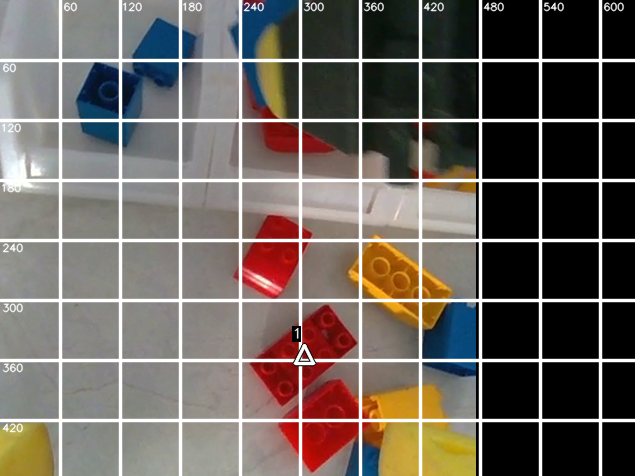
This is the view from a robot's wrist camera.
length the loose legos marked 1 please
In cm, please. 6.3
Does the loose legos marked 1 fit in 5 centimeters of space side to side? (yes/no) yes
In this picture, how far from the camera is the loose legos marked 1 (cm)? 30.7
